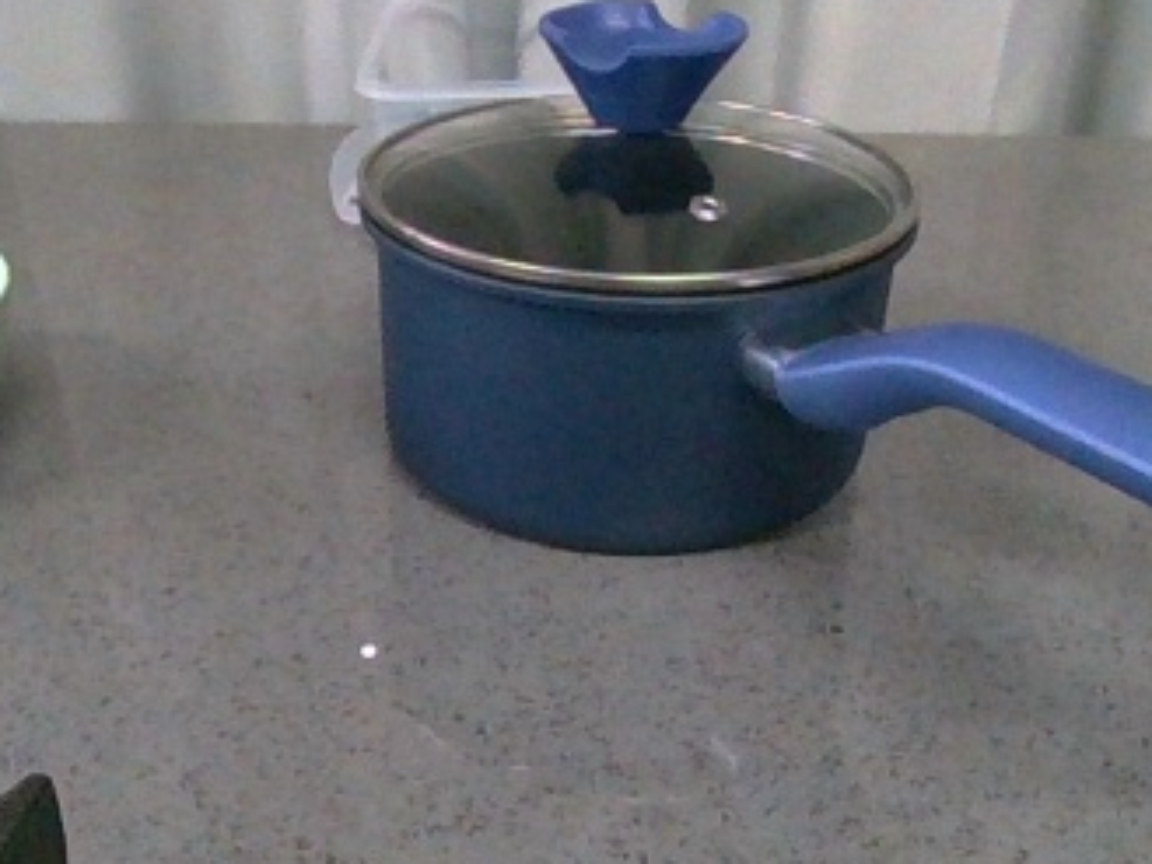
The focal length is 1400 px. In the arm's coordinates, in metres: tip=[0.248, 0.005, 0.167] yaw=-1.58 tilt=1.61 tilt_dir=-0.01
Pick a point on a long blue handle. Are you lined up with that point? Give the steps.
Long blue handle: at (1125, 452)
Where the gripper would land if lowered straight down: below the image
Offset right in the image: about 0.115 m
Offset up in the image: about 0.173 m
Image right, in the arm's axes = (cos(yaw), sin(yaw)) = (cos(-1.58), sin(-1.58)) = (-0.009, -1.000)
Image up, in the arm's axes = (-sin(yaw), cos(yaw)) = (1.000, -0.009)
Move = offset right * image right + offset up * image up = 0.115 * (-0.009, -1.000) + 0.173 * (1.000, -0.009) = (0.172, -0.117) m
Goal = tip + move = (0.248, 0.005) + (0.172, -0.117) = (0.420, -0.112) m
Distance to move = sqrt(0.172^2 + (-0.117)^2) = 0.208 m
Lined up (within 0.02 m)? 0.208 >= 0.02, so no
